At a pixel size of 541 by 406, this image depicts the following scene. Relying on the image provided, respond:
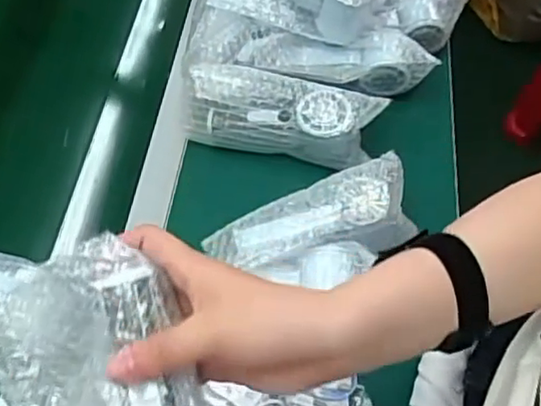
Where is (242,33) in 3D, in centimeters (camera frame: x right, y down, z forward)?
(-3.1, -19.1, 66.7)

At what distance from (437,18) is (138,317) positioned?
1.712 ft

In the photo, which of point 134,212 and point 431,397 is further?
point 134,212

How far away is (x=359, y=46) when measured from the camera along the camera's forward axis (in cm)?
67.0

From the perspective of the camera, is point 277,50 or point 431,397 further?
point 277,50

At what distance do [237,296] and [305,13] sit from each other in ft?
1.437

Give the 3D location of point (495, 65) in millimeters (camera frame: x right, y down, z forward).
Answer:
(643, -392, 1692)

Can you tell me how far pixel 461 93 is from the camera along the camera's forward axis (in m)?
1.735

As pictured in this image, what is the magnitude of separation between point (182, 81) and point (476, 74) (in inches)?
50.74

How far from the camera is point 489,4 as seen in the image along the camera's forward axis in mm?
1638

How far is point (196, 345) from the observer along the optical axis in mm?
307

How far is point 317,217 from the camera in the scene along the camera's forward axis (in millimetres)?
570

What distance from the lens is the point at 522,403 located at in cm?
38.3

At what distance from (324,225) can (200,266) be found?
10.12 inches

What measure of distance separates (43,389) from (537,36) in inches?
66.15

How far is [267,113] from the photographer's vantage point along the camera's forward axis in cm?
63.5

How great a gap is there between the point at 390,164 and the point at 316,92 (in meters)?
0.112

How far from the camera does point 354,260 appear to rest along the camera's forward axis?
540 mm

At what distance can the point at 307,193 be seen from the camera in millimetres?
573

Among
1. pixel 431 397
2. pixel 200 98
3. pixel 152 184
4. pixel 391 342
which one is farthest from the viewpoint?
pixel 152 184

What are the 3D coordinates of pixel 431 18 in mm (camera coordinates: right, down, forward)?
(187, -214, 681)

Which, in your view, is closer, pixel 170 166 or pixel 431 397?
pixel 431 397

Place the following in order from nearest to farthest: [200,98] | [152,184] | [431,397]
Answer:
1. [431,397]
2. [200,98]
3. [152,184]
